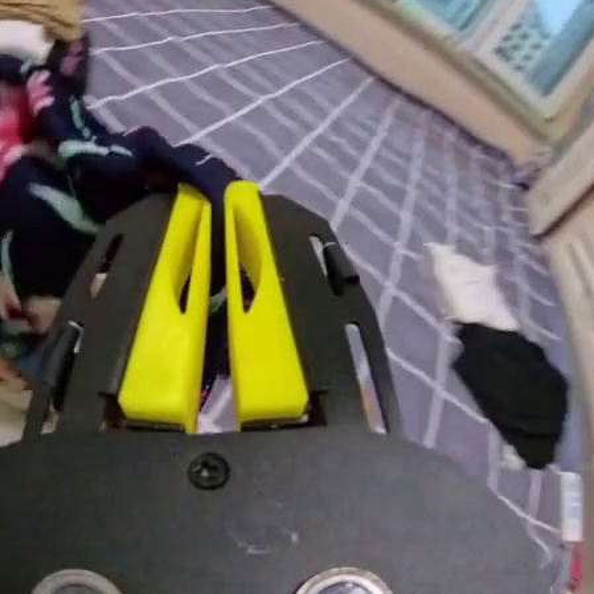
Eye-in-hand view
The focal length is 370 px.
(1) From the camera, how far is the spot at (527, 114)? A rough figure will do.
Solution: 73 inches, roughly.
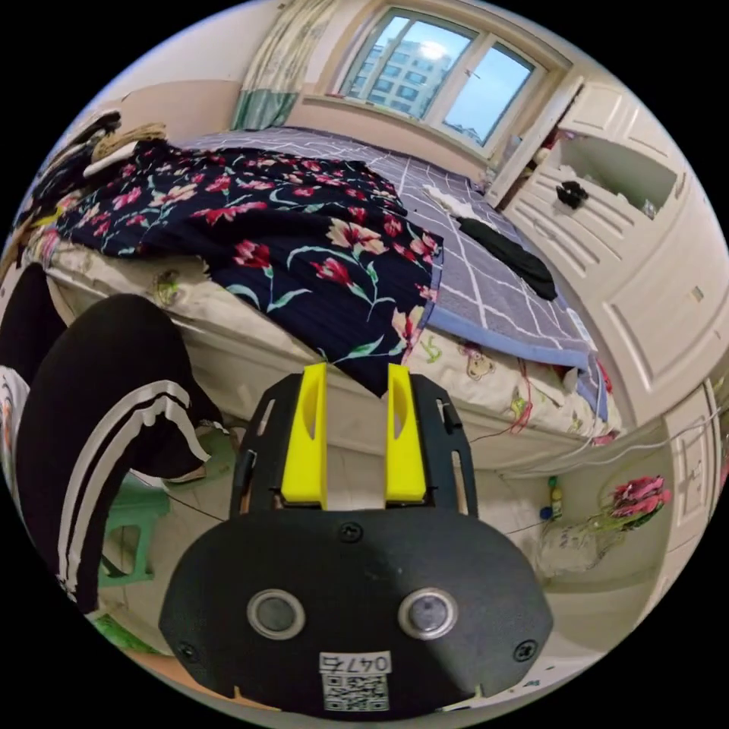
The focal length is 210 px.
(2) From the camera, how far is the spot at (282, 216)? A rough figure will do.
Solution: 9 inches, roughly.
